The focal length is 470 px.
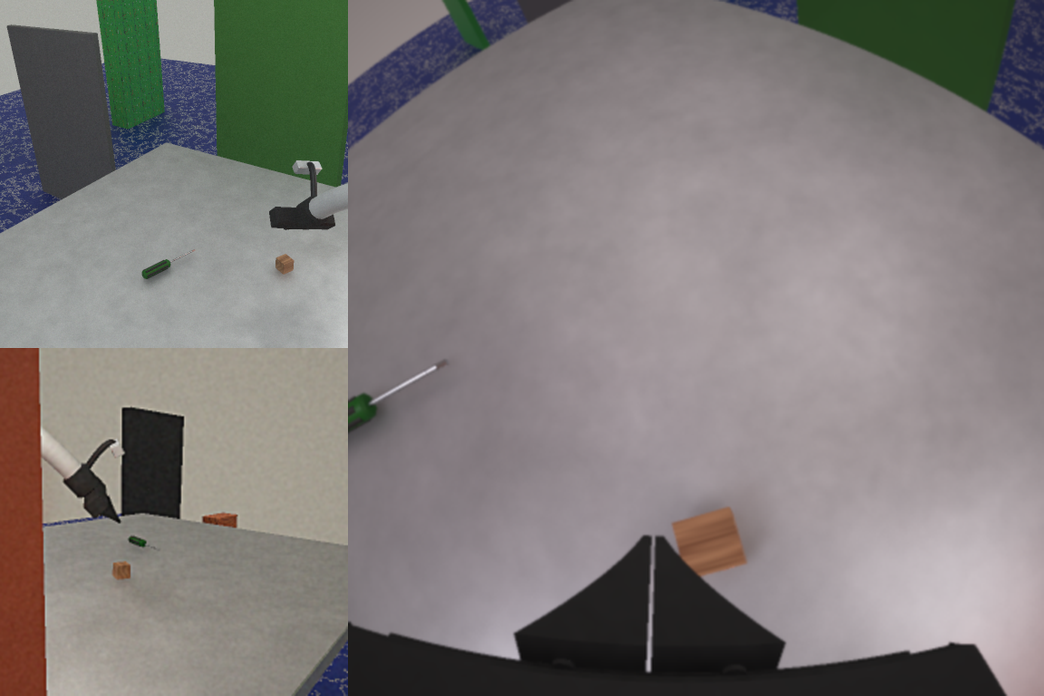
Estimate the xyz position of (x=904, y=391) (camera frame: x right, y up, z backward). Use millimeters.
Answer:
(132, -27, -276)

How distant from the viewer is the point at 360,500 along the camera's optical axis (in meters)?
0.293

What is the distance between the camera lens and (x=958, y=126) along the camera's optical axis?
0.374m

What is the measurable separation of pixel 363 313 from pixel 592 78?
1.228 feet

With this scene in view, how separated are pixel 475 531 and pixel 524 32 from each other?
0.740 meters

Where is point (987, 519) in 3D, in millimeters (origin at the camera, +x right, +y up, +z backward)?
(177, -101, -233)

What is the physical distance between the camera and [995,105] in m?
1.539

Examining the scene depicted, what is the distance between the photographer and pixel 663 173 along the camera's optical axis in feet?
1.280

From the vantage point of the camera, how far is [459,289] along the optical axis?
369 mm

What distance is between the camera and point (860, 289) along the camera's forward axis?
12.30 inches

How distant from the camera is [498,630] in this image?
242 millimetres

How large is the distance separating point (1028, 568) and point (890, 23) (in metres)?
1.697

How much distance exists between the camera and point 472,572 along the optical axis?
0.854ft

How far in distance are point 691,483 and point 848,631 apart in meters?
0.129

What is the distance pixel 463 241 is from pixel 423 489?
0.233 meters

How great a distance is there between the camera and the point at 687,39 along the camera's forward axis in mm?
502

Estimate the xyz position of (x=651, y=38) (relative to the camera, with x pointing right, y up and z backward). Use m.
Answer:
(-0.050, 0.405, -0.518)

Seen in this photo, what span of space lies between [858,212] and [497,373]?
302 millimetres
